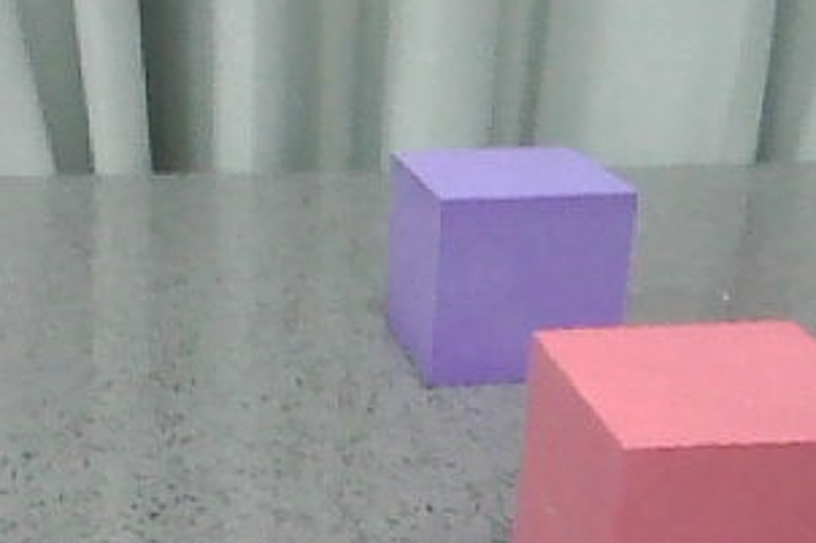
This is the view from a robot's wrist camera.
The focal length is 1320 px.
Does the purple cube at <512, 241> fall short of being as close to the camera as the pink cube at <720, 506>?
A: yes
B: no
A
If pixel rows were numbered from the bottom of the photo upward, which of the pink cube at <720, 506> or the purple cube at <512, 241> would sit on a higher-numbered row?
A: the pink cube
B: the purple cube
B
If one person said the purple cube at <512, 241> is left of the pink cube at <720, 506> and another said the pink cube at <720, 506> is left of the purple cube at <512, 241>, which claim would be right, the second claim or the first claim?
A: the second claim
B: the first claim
B
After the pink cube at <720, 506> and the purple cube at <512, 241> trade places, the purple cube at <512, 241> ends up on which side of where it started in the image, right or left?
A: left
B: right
B
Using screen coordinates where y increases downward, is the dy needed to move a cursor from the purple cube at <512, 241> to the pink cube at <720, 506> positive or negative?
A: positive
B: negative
A
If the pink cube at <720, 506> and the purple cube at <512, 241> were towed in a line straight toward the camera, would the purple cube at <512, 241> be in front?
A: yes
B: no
B
